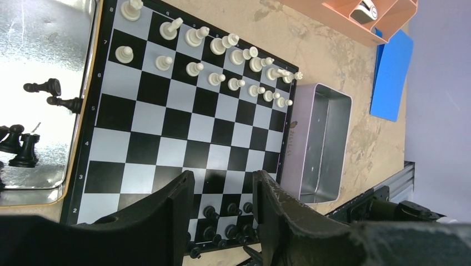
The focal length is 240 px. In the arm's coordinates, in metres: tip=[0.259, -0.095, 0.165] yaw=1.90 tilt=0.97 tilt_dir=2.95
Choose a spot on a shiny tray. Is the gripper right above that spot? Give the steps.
Shiny tray: at (44, 44)
Going straight down, the gripper lands at: (157, 154)
Error right in the image ~ -0.095 m
Error up in the image ~ 0.101 m
Image right, in the arm's axes = (cos(yaw), sin(yaw)) = (cos(1.90), sin(1.90)) = (-0.323, 0.946)
Image up, in the arm's axes = (-sin(yaw), cos(yaw)) = (-0.946, -0.323)
Move = error right * image right + error up * image up = -0.095 * (-0.323, 0.946) + 0.101 * (-0.946, -0.323) = (-0.065, -0.122) m
New position = tip + move = (0.259, -0.095) + (-0.065, -0.122) = (0.194, -0.217) m
Distance to move = sqrt((-0.065)**2 + (-0.122)**2) = 0.138 m
Lined up (within 0.02 m)? 0.138 >= 0.02, so no
